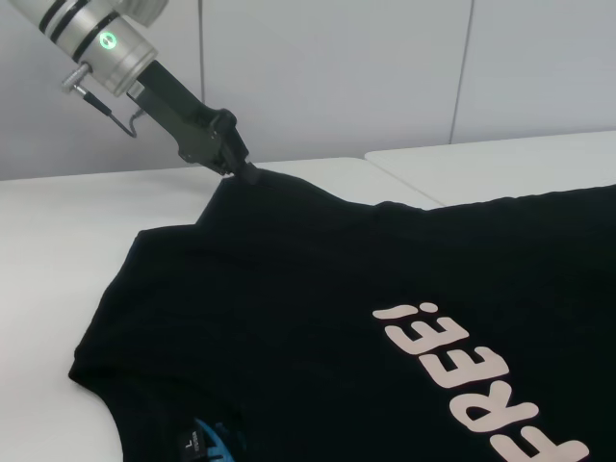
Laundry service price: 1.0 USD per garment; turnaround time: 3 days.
I'd like the distance from the camera to the cloth at (384, 289). Give it in inches. Tell me briefly.
Roughly 18.9 inches from the viewpoint.
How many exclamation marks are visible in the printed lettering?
One
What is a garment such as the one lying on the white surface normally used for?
Wearing on the body
Which one is farther, camera-wise: the spot at (500, 283) or the spot at (472, 82)? Answer in a sentence.
That's the spot at (472, 82).
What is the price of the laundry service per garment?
1.0 USD
Now determine: the pale wall at (337, 76) or the spot at (262, 288), which is farther from the camera? Answer in a sentence.
The pale wall at (337, 76) is the more distant one.
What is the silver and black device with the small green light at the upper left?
A robotic arm
